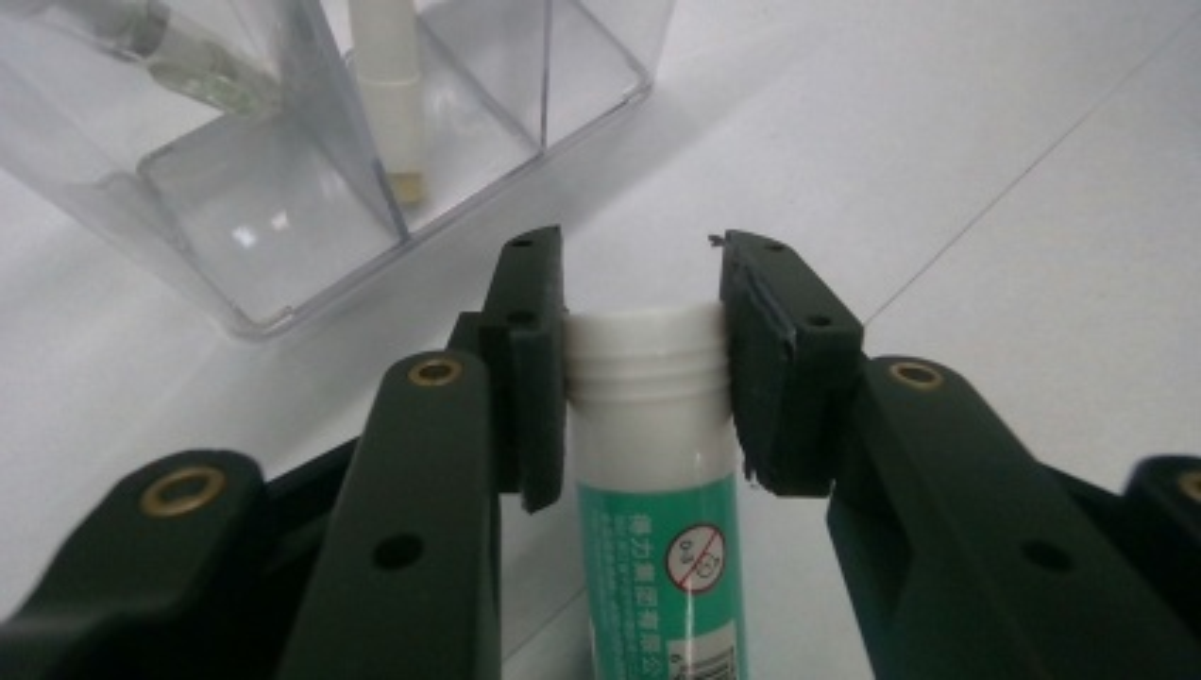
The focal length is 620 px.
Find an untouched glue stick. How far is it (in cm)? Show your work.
Pixel: (647, 375)
Edge pixels: (581, 504), (730, 490)
Size in pixels = √((730 - 581)² + (504 - 490)²) = 150 px
Physical size ≈ 2.5 cm
Depth = focal length × physical size / size in pixels = 620 × 2.5 / 150 = 10.3 cm
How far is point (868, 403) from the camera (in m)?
0.08
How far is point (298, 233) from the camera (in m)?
0.14
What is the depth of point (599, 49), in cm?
16.8
